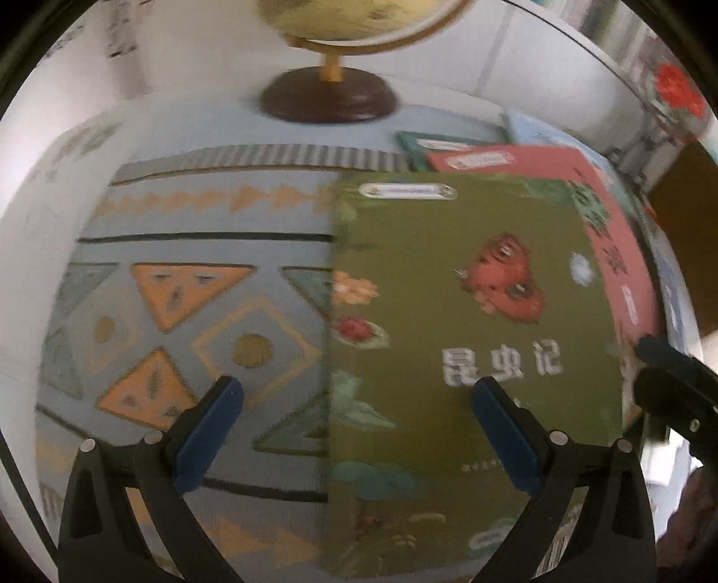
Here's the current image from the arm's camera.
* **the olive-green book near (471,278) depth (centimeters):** 13.4
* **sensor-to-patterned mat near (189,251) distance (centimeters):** 13.5
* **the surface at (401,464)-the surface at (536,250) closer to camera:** surface at (401,464)
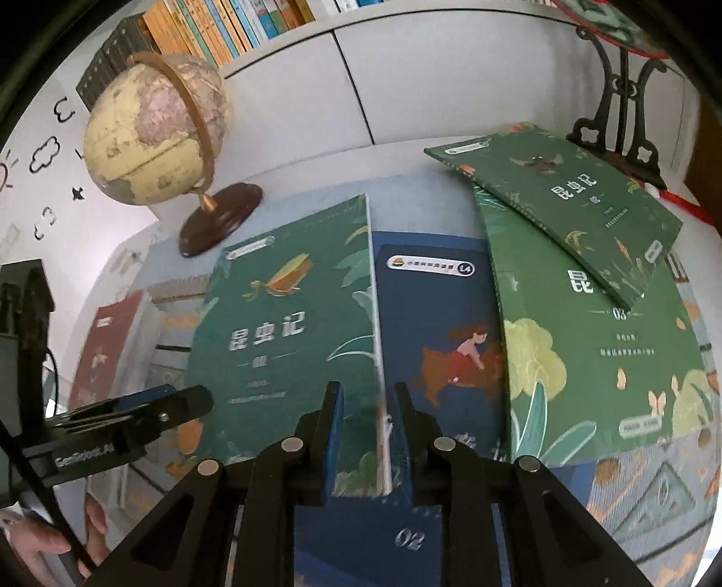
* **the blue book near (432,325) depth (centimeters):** 15.1
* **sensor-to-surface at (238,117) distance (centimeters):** 28.6
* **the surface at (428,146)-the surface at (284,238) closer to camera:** surface at (284,238)
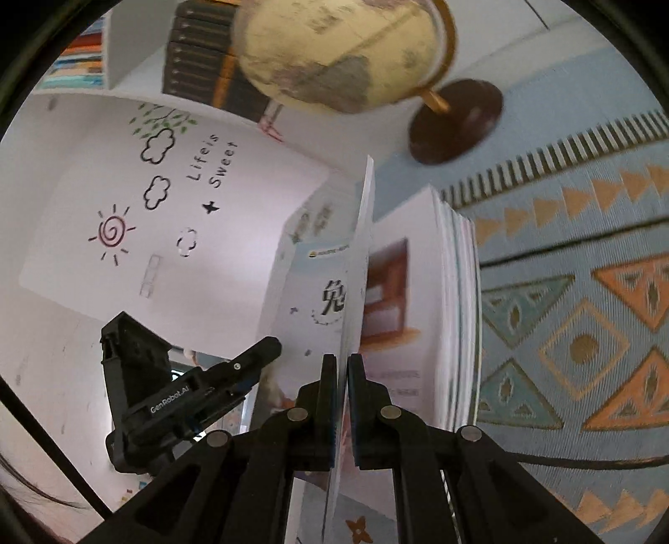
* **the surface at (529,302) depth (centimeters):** 13.1
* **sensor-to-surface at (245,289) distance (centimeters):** 147.7
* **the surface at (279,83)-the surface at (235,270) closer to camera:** surface at (279,83)
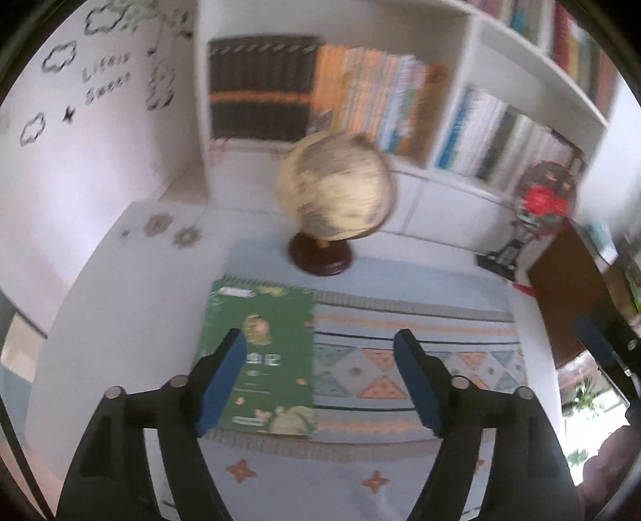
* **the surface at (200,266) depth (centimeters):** 47.8
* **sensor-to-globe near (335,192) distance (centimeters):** 33.3
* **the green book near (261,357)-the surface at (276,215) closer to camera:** green book near (261,357)
